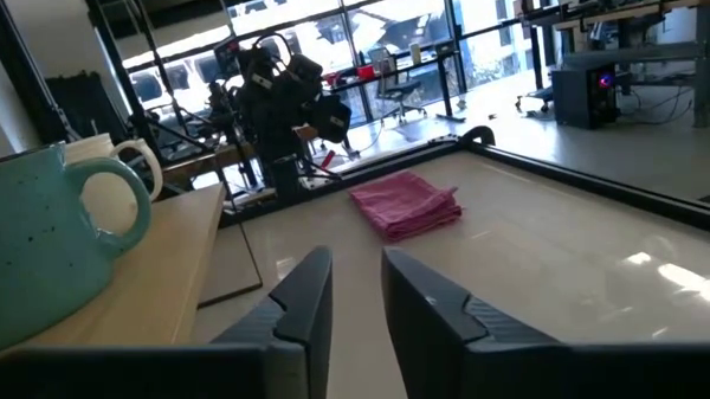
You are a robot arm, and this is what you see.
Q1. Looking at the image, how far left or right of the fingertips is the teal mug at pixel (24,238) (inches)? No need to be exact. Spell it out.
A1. left seven inches

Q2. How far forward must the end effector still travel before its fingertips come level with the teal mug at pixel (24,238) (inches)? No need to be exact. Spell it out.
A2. three inches

